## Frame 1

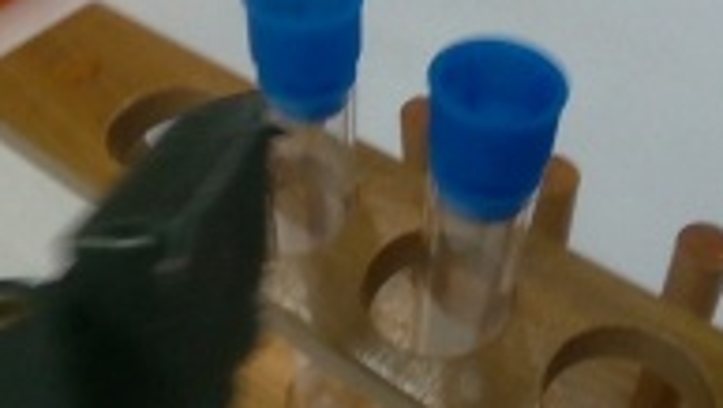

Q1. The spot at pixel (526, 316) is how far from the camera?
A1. 11.7 cm.

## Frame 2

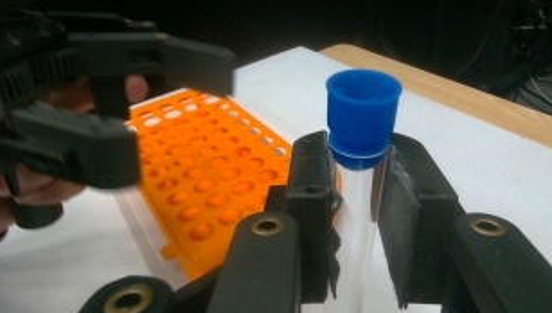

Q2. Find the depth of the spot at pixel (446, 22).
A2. 146.2 cm.

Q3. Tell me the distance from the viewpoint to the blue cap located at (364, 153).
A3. 7.4 cm.

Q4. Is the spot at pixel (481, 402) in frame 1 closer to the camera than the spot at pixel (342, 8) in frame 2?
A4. Yes.

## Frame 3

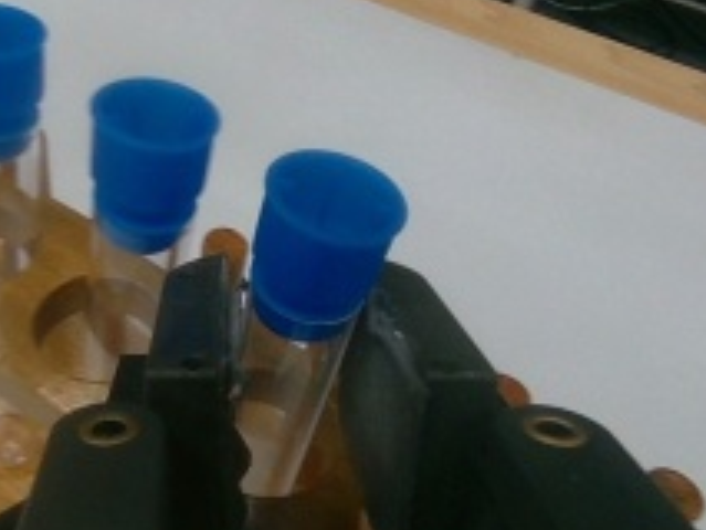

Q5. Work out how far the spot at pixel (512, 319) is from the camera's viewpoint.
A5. 25.3 cm.

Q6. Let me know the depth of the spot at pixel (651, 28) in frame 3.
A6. 191.7 cm.

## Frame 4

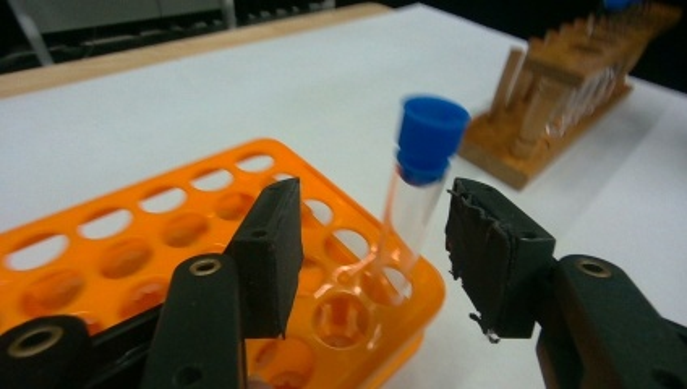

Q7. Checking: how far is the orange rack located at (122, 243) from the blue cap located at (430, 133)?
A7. 12.0 cm.

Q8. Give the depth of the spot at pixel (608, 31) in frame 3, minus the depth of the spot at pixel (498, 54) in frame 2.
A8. 41.0 cm.

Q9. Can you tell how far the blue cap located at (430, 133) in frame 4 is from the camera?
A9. 8.2 cm.

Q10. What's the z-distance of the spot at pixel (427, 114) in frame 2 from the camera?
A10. 44.8 cm.

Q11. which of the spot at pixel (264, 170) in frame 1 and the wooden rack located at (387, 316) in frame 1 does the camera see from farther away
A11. The wooden rack located at (387, 316) in frame 1.

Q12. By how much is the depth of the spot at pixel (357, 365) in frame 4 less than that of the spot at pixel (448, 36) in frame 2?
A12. 137.7 cm.

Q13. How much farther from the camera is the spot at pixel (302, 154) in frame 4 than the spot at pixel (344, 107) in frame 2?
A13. 19.0 cm.

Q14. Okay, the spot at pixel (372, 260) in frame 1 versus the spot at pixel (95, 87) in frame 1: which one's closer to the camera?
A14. The spot at pixel (372, 260) in frame 1.

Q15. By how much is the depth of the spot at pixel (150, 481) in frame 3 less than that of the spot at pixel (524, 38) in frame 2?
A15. 149.7 cm.

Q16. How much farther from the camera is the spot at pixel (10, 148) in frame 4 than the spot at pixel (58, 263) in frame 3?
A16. 12.0 cm.

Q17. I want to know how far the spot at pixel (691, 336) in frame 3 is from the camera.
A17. 26.4 cm.

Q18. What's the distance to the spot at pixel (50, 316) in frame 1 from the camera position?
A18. 6.6 cm.

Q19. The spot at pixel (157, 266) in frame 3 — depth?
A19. 8.1 cm.

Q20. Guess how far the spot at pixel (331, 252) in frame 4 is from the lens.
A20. 14.1 cm.

